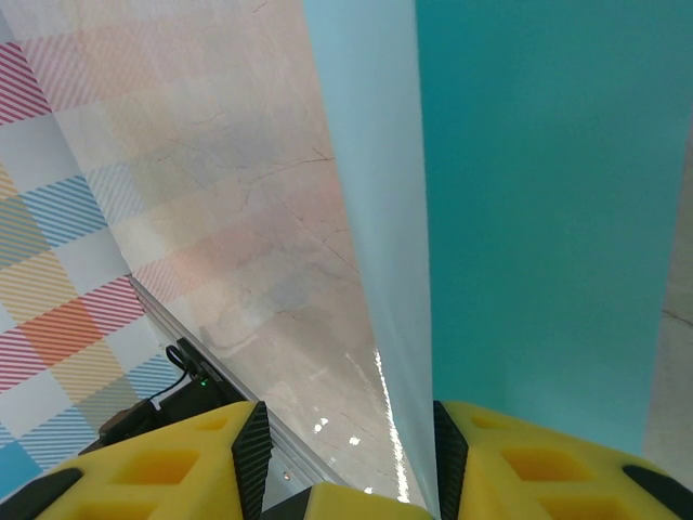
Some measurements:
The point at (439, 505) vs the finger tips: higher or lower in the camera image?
Lower.

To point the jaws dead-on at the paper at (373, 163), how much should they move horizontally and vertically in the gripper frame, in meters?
0.008 to the right and 0.042 up

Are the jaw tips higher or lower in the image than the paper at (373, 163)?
Lower.

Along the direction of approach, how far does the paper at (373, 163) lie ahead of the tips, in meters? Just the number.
0.062

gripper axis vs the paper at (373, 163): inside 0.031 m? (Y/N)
N.

